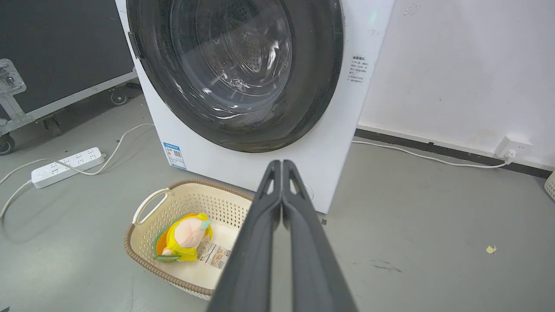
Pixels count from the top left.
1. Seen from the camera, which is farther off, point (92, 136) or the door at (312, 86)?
point (92, 136)
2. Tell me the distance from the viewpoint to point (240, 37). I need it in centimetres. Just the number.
49.4
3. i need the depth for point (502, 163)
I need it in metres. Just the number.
0.881
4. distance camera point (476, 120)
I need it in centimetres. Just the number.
84.8
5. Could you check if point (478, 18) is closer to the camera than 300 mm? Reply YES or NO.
NO.
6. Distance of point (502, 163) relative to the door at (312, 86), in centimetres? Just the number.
104.6
